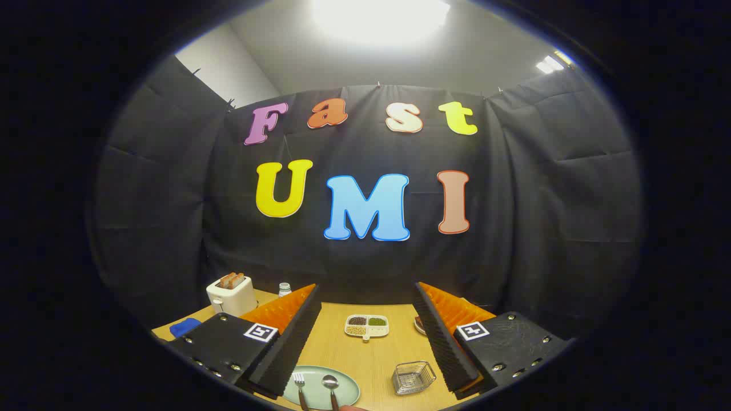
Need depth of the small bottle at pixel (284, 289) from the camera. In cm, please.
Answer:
About 55.7 cm.
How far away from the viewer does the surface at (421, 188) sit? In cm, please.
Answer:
Close to 76.4 cm.
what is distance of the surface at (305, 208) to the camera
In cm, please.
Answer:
Maybe 79.4 cm.
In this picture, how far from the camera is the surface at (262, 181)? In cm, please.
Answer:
Around 80.9 cm.
